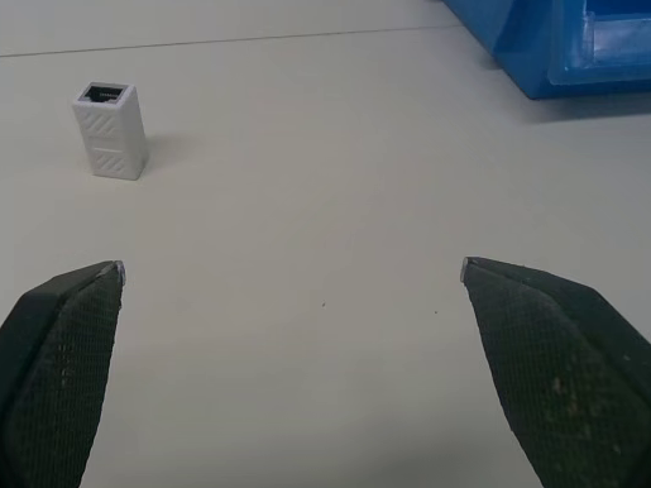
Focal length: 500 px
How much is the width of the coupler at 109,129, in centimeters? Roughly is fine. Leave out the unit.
3

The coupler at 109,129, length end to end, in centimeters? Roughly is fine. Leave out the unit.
4

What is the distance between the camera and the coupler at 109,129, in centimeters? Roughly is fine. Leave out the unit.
21

